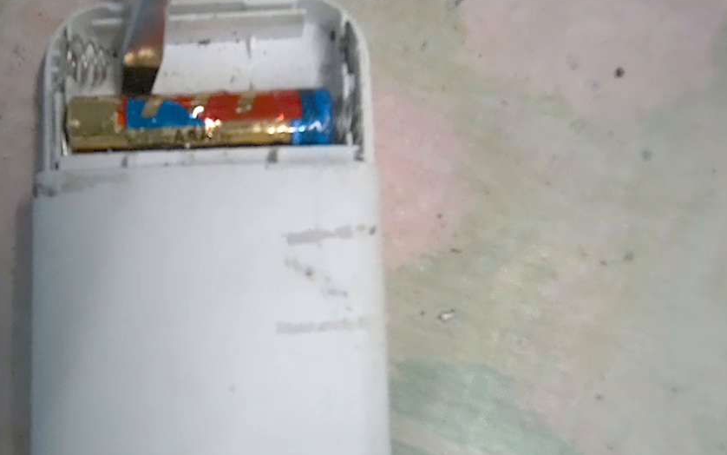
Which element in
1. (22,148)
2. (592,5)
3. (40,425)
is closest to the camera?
(40,425)

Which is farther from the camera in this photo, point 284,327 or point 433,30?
point 433,30

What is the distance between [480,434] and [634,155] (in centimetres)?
5.1

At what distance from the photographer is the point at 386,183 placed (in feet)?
0.351

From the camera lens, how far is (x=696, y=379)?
11.2cm

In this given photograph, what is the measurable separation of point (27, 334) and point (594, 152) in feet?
0.337

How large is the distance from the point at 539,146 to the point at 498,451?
4.9 cm

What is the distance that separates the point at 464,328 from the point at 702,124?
0.168 feet

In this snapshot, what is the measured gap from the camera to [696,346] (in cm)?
11.3

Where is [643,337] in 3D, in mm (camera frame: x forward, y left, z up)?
(111, -44, -18)

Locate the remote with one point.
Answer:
(207, 392)

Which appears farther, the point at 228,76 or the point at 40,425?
the point at 228,76

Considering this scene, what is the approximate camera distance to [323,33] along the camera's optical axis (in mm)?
106

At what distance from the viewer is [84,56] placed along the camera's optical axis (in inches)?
3.70

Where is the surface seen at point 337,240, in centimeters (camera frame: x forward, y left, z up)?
(8.8, 0.5, -0.2)

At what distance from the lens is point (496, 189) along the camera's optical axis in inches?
4.34

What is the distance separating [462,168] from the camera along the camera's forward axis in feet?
0.360

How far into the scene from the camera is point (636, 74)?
11.8 cm
